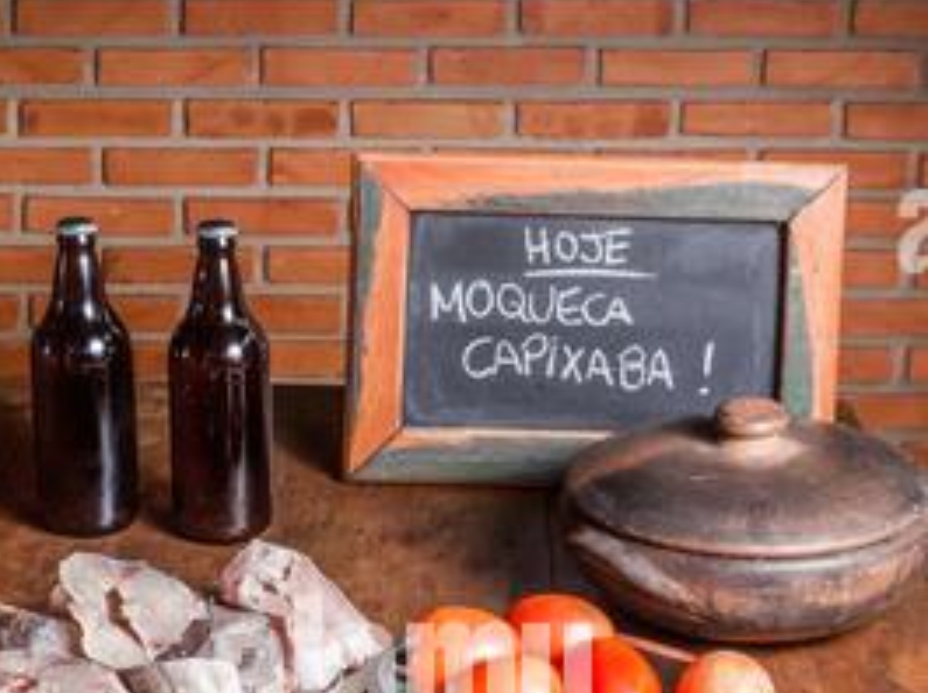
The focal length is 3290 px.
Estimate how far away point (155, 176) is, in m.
3.187
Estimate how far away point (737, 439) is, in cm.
225.4
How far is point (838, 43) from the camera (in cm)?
310.6
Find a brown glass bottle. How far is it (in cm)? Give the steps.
Location: (218, 404)
Opposite edges: (215, 222), (222, 540)
Size in pixels = √((222 - 215)² + (540 - 222)²) = 318 px
Physical size ≈ 23.0 cm
Distance = focal length × physical size / size in pixels = 3290 × 23.0 / 318 = 238.0 cm
